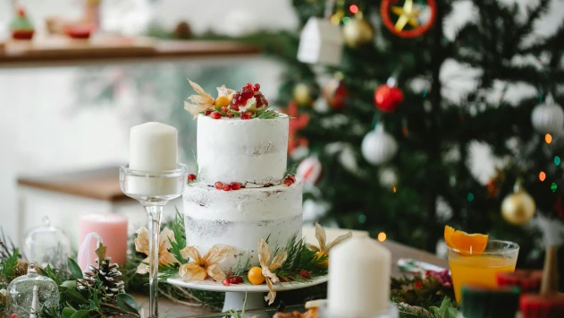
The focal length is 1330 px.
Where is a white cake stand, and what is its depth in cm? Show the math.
Pixel: (245, 291)
Endpoints: (168, 282), (327, 279)
Apparent size = sqrt((327 - 168)^2 + (282 - 279)^2) = 159 px
Actual size: about 20.5 cm
Depth = focal length * actual size / apparent size = 1330 * 20.5 / 159 = 171.5 cm
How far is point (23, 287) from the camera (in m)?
1.631
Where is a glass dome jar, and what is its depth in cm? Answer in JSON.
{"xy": [27, 307], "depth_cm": 163.4}
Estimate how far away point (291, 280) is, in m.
1.677
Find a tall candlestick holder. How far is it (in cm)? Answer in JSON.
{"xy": [153, 207], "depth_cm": 160.4}
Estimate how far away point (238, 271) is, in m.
1.697
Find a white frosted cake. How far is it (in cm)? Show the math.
Pixel: (241, 182)
Endpoints: (241, 266), (245, 87)
Apparent size = sqrt((245 - 241)^2 + (266 - 87)^2) = 179 px
Actual size: about 22.8 cm
Depth = focal length * actual size / apparent size = 1330 * 22.8 / 179 = 169.4 cm
